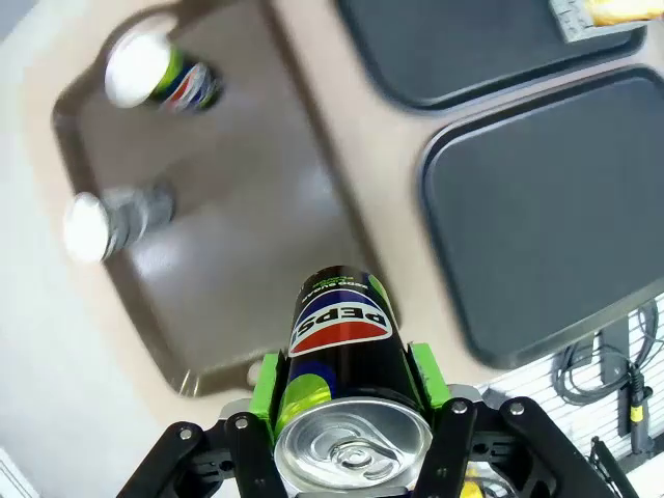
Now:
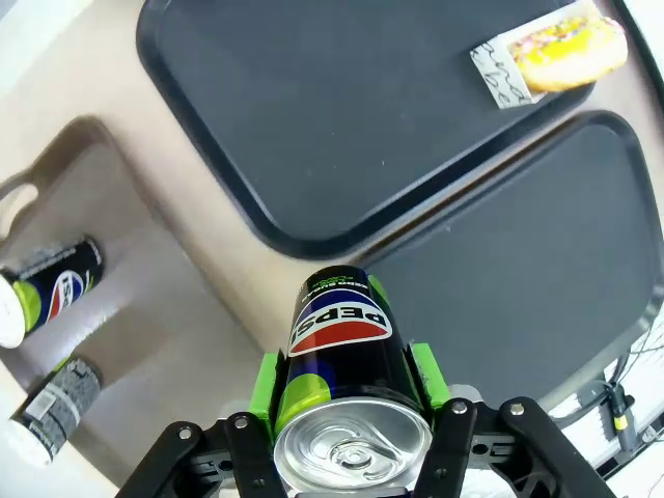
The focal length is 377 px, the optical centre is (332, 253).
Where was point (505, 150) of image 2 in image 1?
[569, 73]
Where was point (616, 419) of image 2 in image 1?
[633, 409]
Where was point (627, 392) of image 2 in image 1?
[646, 383]
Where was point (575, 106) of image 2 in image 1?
[625, 57]
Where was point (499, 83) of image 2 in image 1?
[571, 19]
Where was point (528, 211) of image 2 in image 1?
[584, 125]
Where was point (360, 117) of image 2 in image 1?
[462, 20]
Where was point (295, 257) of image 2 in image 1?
[395, 111]
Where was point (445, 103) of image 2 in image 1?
[526, 26]
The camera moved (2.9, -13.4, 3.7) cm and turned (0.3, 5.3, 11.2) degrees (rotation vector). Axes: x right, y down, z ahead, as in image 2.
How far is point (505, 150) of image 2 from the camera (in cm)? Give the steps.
In image 1: (569, 73)
Lens distortion: too large to triangulate
Depth ≈ 27.2 cm
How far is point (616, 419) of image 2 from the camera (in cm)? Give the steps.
In image 1: (633, 409)
Lens distortion: too large to triangulate
Depth ≈ 53.4 cm
